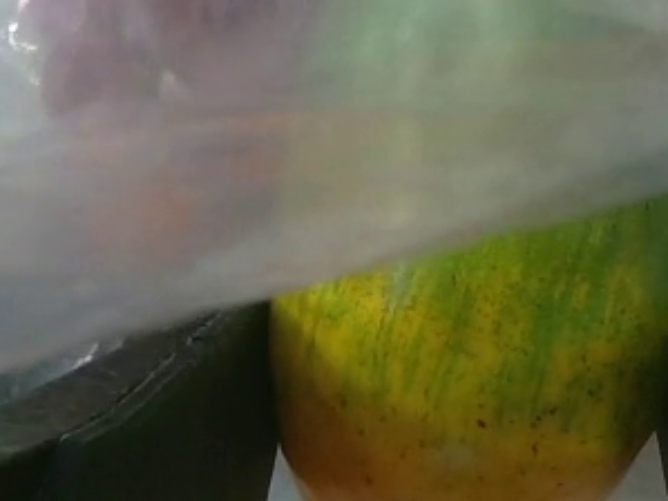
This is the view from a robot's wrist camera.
distance from camera to the point at 385,258?
(a) 0.223 m
(b) 0.115 m
(b) 0.115 m
How far from the camera would you say the point at 139,401 is?
(a) 0.096 m
(b) 0.057 m
(a) 0.096 m
Who's farther from the camera here, the point at 34,421 or the point at 530,215?
(a) the point at 34,421
(b) the point at 530,215
(b) the point at 530,215
What distance is there between the point at 528,314 and the point at 443,238?
(a) 0.014 m
(b) 0.026 m
(a) 0.014 m
Could you estimate how far the point at 599,287 is from the camera?
(a) 0.108 m
(b) 0.062 m
(a) 0.108 m
What distance separates the point at 443,238 from the camera?
(a) 0.079 m
(b) 0.112 m
(b) 0.112 m
